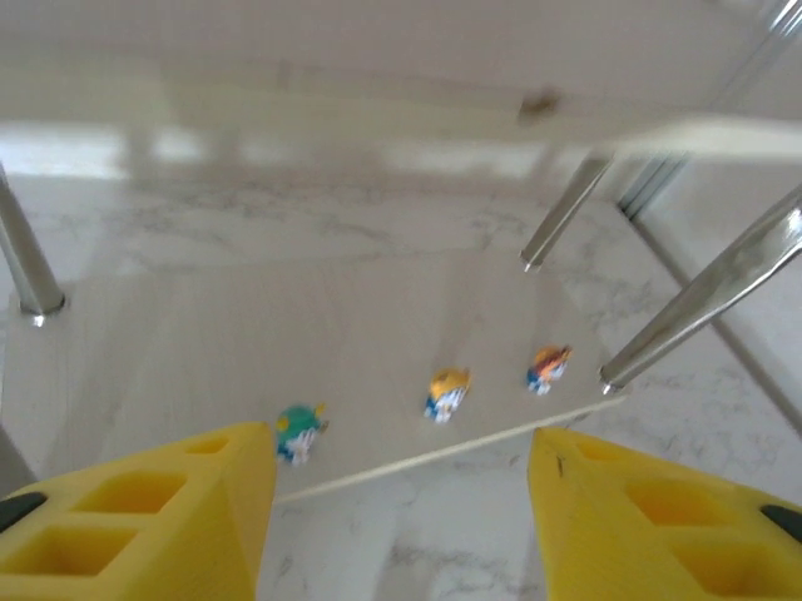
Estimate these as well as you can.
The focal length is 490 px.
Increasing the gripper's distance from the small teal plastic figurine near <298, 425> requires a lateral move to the right.
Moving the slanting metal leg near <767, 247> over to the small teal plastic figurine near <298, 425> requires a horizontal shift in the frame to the left.
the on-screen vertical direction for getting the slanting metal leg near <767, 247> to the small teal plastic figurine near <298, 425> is down
